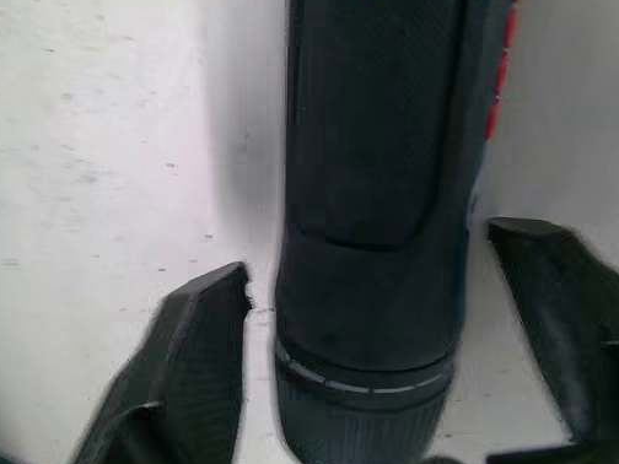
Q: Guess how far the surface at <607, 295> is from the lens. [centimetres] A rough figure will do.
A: 7
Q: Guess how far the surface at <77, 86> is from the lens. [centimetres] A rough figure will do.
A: 12
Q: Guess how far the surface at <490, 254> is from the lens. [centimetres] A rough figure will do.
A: 10
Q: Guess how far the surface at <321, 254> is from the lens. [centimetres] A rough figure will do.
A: 9
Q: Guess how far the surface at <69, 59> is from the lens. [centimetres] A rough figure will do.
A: 12
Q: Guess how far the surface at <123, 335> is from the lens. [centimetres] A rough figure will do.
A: 15
